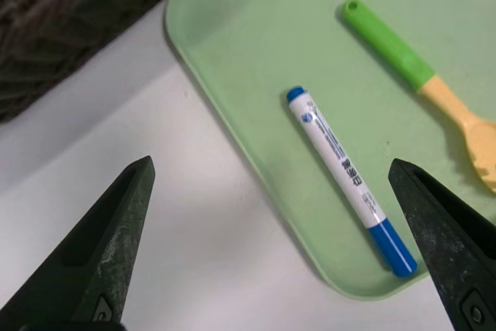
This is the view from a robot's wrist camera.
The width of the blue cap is 1.6 cm.
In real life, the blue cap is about 3.8 cm long.
